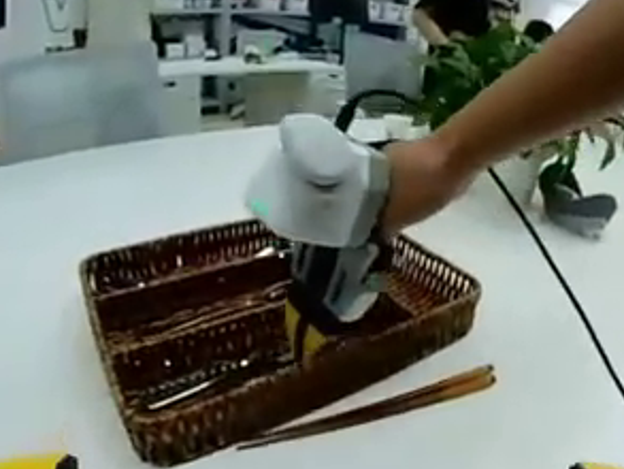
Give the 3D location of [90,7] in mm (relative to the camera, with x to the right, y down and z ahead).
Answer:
(-1057, -1076, 1755)

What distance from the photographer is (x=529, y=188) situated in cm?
73.0

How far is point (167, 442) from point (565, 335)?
1.337 ft

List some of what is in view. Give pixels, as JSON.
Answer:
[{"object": "potted plant", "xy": [490, 75]}]

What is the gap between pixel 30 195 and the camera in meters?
0.718

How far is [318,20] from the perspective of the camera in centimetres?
375.3

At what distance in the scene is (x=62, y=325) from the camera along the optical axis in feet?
1.344

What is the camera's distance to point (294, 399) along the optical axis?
0.326m

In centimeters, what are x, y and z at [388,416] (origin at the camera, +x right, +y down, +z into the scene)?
(6.1, 14.6, 33.7)

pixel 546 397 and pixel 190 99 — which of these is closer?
pixel 546 397

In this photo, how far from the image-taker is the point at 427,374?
15.01 inches

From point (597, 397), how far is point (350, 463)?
24.5 centimetres

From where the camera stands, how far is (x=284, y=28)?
378.2 centimetres

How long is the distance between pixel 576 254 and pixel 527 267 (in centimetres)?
11.8

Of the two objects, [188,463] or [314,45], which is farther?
[314,45]

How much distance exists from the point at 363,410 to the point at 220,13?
13.033 ft

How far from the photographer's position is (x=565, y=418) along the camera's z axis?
12.69 inches

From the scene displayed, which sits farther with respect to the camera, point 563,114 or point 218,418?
point 218,418
